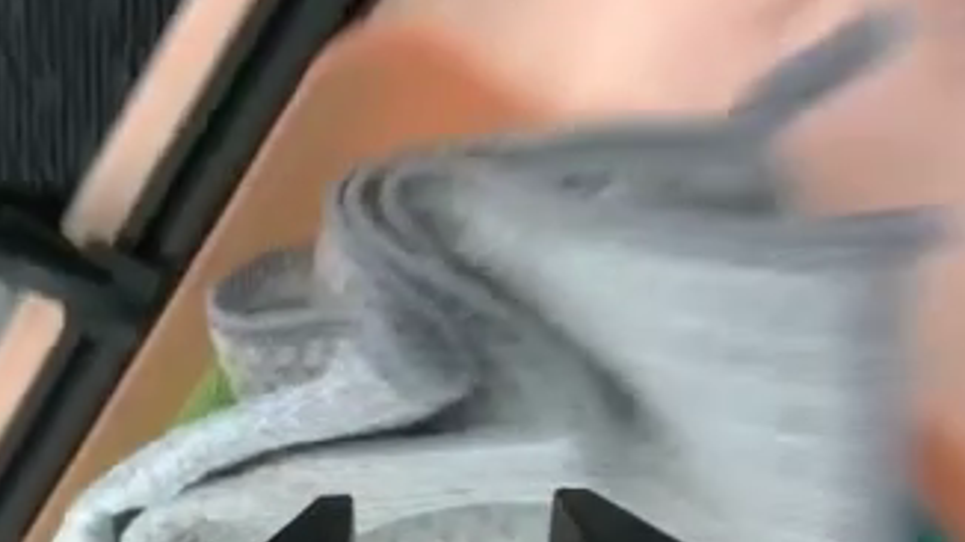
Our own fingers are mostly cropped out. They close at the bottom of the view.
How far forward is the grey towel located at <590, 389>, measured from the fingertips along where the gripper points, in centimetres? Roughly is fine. 5 centimetres
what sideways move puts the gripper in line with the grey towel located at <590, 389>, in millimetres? 27 millimetres right
